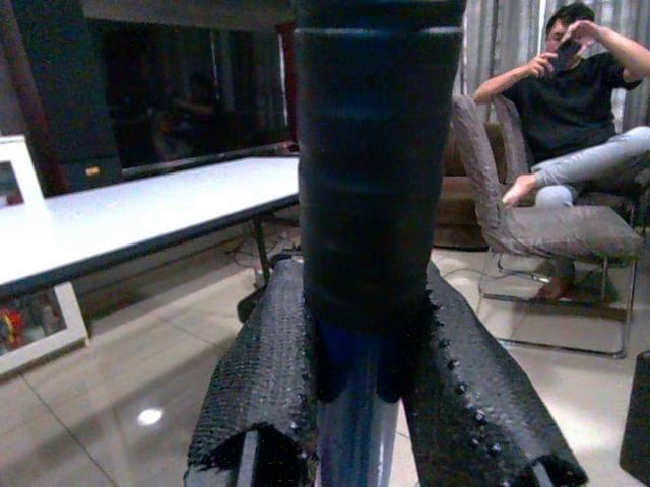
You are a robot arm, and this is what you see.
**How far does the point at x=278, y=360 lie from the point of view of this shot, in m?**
0.060 m.

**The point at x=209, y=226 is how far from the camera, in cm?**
70.8 cm.

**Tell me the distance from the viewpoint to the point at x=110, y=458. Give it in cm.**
104.1 cm.

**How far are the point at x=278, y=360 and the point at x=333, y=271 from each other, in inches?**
0.6 in.

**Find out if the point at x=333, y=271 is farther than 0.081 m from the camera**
No.

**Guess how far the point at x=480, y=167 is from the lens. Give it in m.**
1.236 m.

